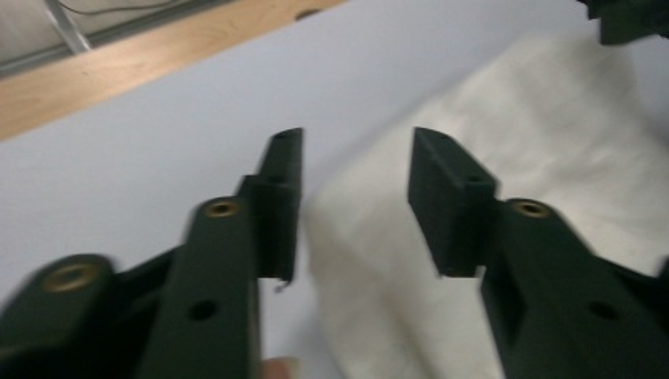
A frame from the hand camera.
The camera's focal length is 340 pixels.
distance camera the cloth at 538,158 -> 23.8 cm.
For the log: distance between the cloth at 538,158 and the point at 398,228? -> 12.1 cm.
The point at 390,250 vs the point at 226,212: is the first one farther from the camera? Yes or no? -> Yes.
Find out if the point at 398,228 is farther than 30 cm from the camera
Yes or no? -> No.
Find which of the point at 292,157 and the point at 661,210 lies farther from the camera. -> The point at 661,210.
Along the viewing direction, how far away is the point at 649,245? -> 20.1 cm.
